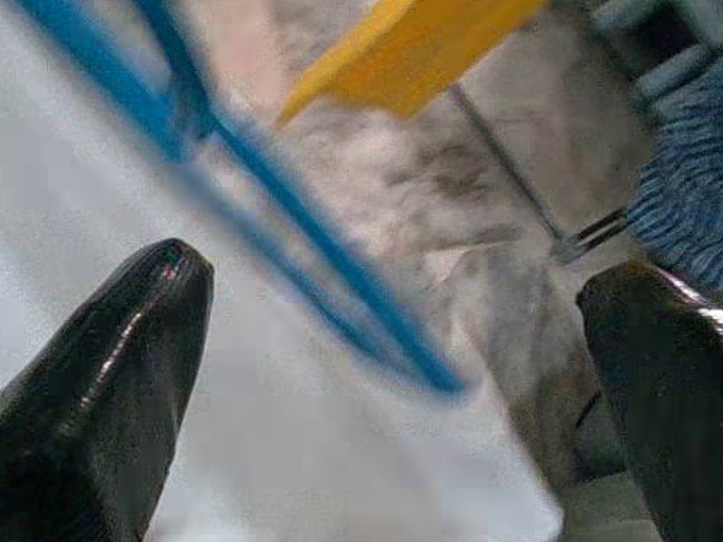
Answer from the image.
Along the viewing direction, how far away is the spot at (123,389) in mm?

67 mm

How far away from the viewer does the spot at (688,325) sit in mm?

76 mm

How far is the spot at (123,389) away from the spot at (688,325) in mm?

71 mm

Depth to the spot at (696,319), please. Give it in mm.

76 mm

